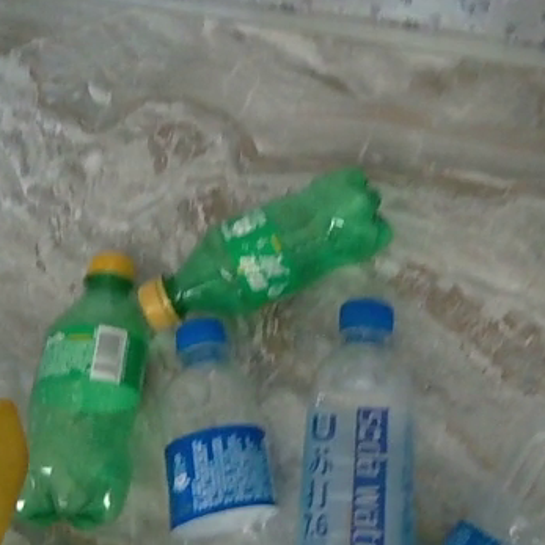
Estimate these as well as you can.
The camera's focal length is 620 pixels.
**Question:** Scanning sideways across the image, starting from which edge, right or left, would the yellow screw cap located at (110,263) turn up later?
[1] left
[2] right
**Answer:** [2] right

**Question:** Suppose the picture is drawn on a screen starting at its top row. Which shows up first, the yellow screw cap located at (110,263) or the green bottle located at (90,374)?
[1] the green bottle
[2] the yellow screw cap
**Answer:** [2] the yellow screw cap

